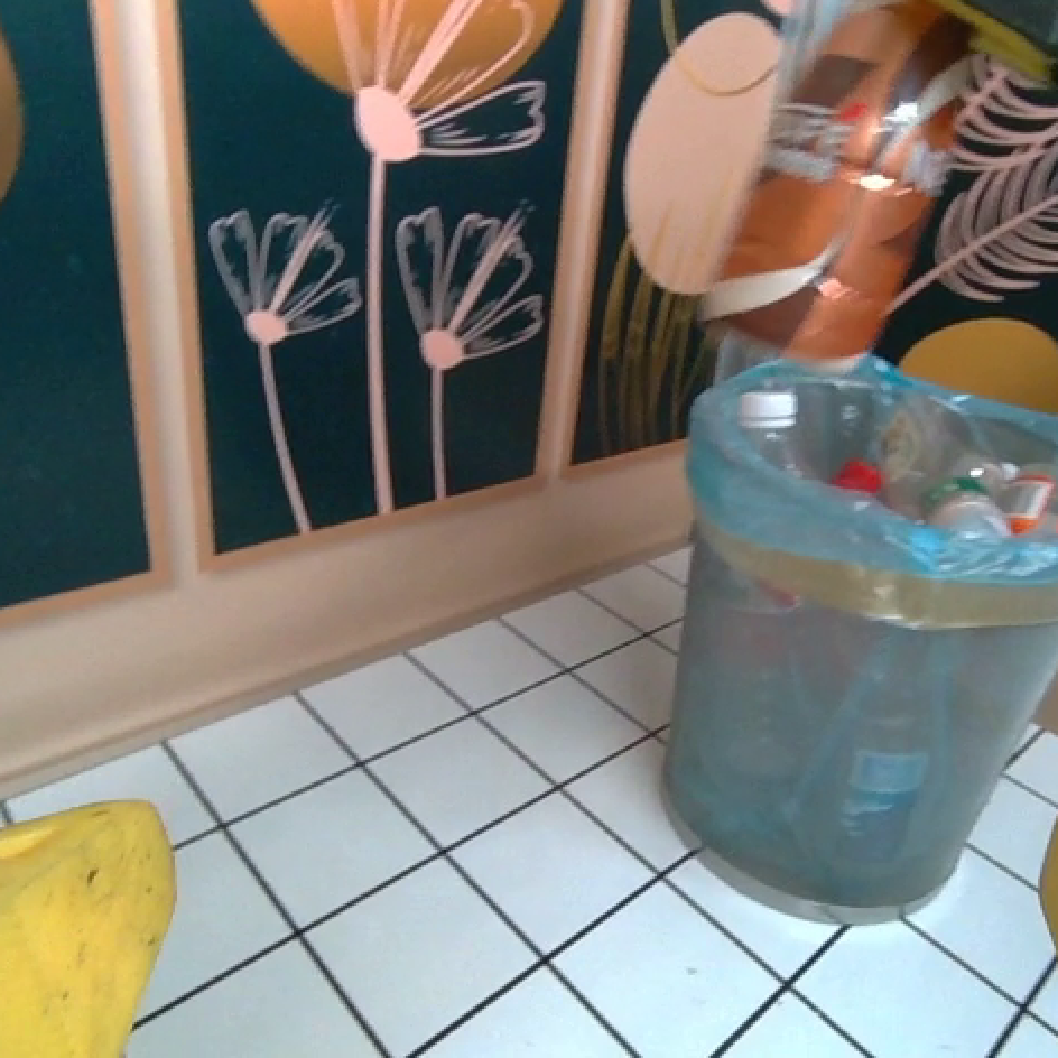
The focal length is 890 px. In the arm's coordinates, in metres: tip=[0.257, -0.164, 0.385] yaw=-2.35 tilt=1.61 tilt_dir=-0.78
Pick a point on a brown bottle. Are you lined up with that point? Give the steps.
Brown bottle: at (841, 196)
Where the gripper would land if lowered vertically: below the picture
Gap right in the picture ≈ 0.068 m
Gap up in the picture ≈ 0.219 m
Picture right, in the arm's axes = (cos(yaw), sin(yaw)) = (cos(-2.35), sin(-2.35)) = (-0.703, -0.711)
Picture up, in the arm's axes = (-sin(yaw), cos(yaw)) = (0.711, -0.703)
Move = gap right * picture right + gap up * picture up = 0.068 * (-0.703, -0.711) + 0.219 * (0.711, -0.703) = (0.108, -0.202) m
New position = tip + move = (0.257, -0.164) + (0.108, -0.202) = (0.365, -0.366) m
Distance to move = sqrt(0.108^2 + (-0.202)^2) = 0.229 m
Lined up (within 0.02 m)? 0.229 >= 0.02, so no
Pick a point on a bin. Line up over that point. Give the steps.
Bin: at (902, 745)
Where the gripper would land if lowered vertically: below the picture
Gap right in the picture ≈ 0.194 m
Gap up in the picture ≈ 0.323 m
Picture right, in the arm's axes = (cos(yaw), sin(yaw)) = (cos(-2.35), sin(-2.35)) = (-0.703, -0.711)
Picture up, in the arm's axes = (-sin(yaw), cos(yaw)) = (0.711, -0.703)
Move = gap right * picture right + gap up * picture up = 0.194 * (-0.703, -0.711) + 0.323 * (0.711, -0.703) = (0.093, -0.365) m
New position = tip + move = (0.257, -0.164) + (0.093, -0.365) = (0.350, -0.529) m
Distance to move = sqrt(0.093^2 + (-0.365)^2) = 0.377 m
Lined up before moving (within 0.02 m)? 0.377 >= 0.02, so no
